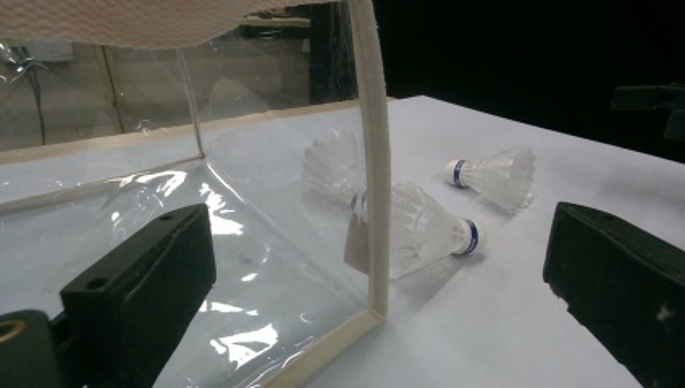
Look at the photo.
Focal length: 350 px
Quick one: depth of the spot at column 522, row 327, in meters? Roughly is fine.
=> 0.20 m or so.
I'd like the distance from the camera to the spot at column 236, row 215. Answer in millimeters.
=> Close to 272 mm.
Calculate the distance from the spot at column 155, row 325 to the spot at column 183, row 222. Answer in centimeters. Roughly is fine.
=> It comes to 2 cm.
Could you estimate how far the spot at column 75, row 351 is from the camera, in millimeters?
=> It's about 50 mm away.
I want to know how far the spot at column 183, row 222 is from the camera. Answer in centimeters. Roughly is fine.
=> Somewhere near 8 cm.
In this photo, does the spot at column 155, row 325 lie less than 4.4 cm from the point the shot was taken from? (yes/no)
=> no
